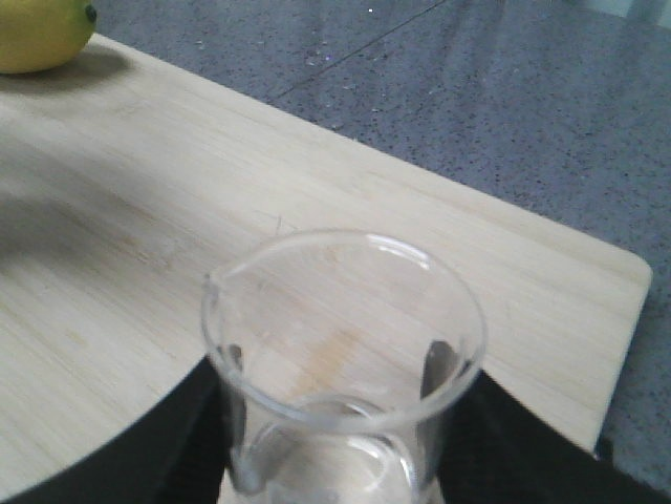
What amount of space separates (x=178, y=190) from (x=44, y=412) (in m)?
0.10

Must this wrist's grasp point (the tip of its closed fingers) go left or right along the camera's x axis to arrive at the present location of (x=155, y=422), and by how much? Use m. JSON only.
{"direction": "left", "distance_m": 0.029}

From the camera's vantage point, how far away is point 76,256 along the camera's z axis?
0.19 metres

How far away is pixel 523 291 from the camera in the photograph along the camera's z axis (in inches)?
7.15

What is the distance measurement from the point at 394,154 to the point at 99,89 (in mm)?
161

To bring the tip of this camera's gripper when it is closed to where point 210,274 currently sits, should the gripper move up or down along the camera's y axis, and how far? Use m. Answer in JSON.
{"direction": "up", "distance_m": 0.021}

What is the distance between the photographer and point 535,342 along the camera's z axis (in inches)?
6.50

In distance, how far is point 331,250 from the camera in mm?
135

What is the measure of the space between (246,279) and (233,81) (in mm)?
226

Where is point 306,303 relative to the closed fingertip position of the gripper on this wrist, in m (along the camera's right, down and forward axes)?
(-0.010, -0.014, 0.027)

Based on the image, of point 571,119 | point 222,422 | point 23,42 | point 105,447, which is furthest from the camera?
point 571,119

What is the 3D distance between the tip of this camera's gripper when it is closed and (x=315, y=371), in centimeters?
3.1

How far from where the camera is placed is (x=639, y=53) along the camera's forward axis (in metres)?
0.39

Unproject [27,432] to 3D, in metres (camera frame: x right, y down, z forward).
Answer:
(-0.082, 0.050, 0.136)

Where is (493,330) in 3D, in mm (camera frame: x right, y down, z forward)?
(50, 29, 168)

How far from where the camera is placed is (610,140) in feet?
0.96

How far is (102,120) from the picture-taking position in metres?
0.25

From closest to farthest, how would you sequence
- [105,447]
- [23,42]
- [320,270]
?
1. [105,447]
2. [320,270]
3. [23,42]

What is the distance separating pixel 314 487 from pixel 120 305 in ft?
0.30

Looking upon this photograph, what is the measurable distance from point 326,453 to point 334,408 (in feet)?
0.06

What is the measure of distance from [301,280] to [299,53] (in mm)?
266

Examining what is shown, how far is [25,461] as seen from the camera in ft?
0.43

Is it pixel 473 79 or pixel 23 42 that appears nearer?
pixel 23 42

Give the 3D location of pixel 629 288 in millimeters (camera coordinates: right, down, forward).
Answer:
(103, 17, 184)

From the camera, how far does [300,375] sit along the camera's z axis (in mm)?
144

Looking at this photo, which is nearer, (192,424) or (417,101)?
(192,424)

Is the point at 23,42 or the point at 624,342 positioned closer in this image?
the point at 624,342
